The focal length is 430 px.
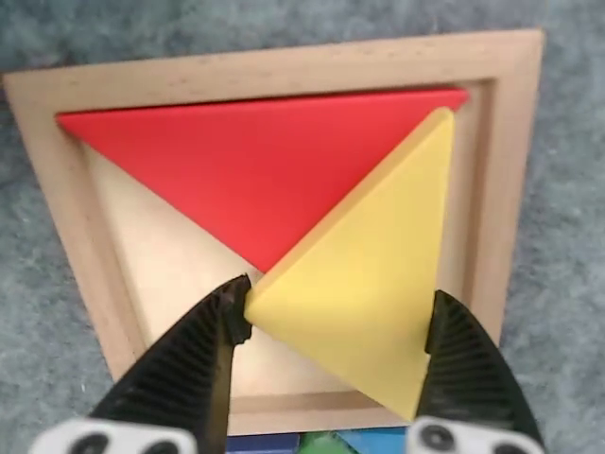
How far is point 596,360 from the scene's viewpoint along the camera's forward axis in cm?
15.5

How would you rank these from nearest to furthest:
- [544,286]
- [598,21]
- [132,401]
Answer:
[132,401], [598,21], [544,286]

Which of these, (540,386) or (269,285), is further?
(540,386)

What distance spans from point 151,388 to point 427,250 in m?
0.07

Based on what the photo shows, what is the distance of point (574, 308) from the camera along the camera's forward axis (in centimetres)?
14.4

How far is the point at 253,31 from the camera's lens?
0.352 ft

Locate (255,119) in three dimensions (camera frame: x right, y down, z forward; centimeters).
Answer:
(-1.0, -2.4, 10.3)

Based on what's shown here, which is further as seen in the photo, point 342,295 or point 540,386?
point 540,386

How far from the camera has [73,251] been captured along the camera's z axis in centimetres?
11.6

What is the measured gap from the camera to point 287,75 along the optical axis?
0.326 feet

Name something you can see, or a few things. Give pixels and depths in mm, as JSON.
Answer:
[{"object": "square wooden tray", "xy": [285, 64], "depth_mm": 98}, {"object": "red triangle", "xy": [255, 156], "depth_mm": 107}, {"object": "yellow triangle", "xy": [369, 273], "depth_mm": 105}]

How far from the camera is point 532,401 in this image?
163 mm

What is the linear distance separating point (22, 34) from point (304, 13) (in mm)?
68

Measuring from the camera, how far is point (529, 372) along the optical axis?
0.16 m

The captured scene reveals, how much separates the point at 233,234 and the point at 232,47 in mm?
48

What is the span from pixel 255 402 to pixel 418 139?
10.6 cm

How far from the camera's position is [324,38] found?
0.11 meters

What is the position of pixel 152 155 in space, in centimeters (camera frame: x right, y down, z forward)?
(-3.5, -1.6, 10.5)
